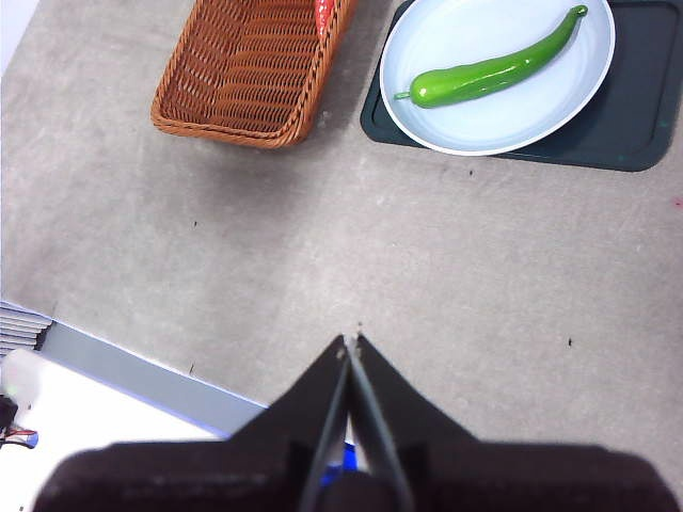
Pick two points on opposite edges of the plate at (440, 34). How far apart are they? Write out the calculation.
True size ≈ 19.1 cm
Edges: (380, 77), (604, 77)
Apparent size = 604 − 380 = 224 px
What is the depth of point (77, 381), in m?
0.533
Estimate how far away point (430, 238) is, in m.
0.429
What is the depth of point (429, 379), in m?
0.396
